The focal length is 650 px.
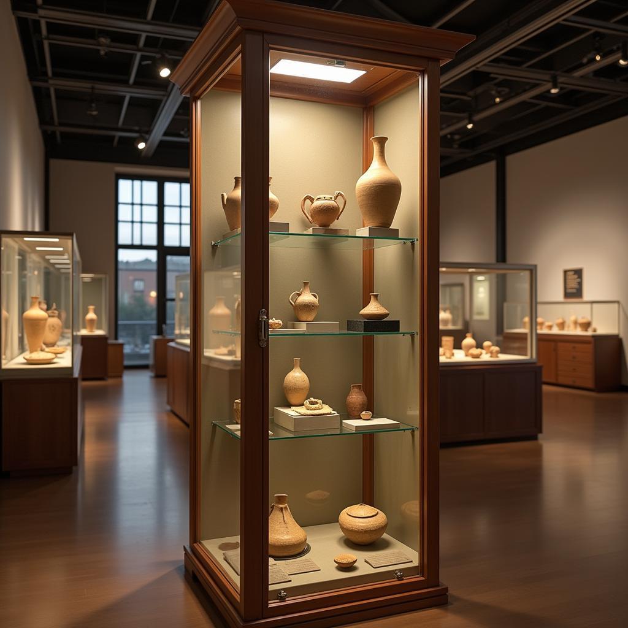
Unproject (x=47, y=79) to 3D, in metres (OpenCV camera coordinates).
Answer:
(-4.07, -3.58, 9.97)

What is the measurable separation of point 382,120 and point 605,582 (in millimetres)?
2588

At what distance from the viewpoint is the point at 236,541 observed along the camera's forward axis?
10.1 feet

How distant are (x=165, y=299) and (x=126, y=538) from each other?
12.1 m

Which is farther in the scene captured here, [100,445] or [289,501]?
[100,445]

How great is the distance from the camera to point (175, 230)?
1584cm

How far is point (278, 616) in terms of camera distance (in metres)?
2.63

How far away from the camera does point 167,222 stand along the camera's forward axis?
620 inches

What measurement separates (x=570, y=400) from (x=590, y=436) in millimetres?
2843

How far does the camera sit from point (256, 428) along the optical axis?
8.57 ft

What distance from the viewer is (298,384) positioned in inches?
124

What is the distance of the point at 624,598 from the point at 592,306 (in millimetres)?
9508

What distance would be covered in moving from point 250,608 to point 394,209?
183cm

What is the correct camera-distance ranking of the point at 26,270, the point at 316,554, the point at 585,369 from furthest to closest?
the point at 585,369 → the point at 26,270 → the point at 316,554

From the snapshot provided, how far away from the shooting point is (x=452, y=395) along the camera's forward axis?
6.62m

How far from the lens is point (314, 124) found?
3.33 meters

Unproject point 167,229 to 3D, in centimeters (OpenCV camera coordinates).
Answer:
(-353, -203, 1576)

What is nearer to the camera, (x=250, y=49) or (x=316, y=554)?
(x=250, y=49)

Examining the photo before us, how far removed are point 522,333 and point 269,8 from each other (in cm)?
545

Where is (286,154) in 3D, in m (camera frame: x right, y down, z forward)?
(-0.14, -0.80, 3.28)

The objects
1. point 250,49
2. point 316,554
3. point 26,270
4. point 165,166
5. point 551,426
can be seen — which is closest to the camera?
point 250,49

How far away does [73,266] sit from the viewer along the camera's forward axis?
608 cm

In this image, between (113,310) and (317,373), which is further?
(113,310)
